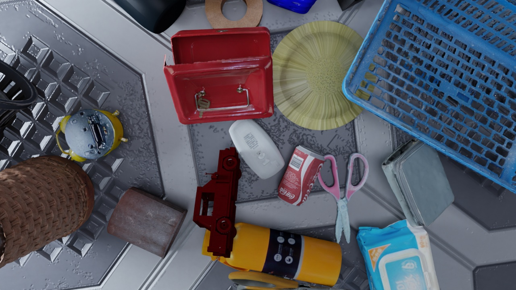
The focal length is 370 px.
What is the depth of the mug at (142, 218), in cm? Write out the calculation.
Edge pixels: (115, 206), (177, 235)
Actual size across the line of sight: about 11.7 cm
Apparent size = sqrt((177 - 115)^2 + (235 - 206)^2) = 68 px
Depth = focal length * actual size / apparent size = 370 * 11.7 / 68 = 63.7 cm
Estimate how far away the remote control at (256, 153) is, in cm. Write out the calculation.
Edge pixels: (235, 121), (276, 173)
Actual size across the line of sight: about 11.5 cm
Apparent size = sqrt((276 - 235)^2 + (173 - 121)^2) = 66 px
Depth = focal length * actual size / apparent size = 370 * 11.5 / 66 = 64.5 cm
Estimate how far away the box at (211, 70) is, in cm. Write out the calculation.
Edge pixels: (163, 71), (272, 71)
Actual size across the line of sight: about 17.3 cm
Apparent size = 272 - 163 = 109 px
Depth = focal length * actual size / apparent size = 370 * 17.3 / 109 = 58.7 cm
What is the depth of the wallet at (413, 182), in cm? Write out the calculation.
Edge pixels: (400, 144), (437, 218)
Actual size across the line of sight: about 13.8 cm
Apparent size = sqrt((437 - 400)^2 + (218 - 144)^2) = 83 px
Depth = focal length * actual size / apparent size = 370 * 13.8 / 83 = 61.5 cm
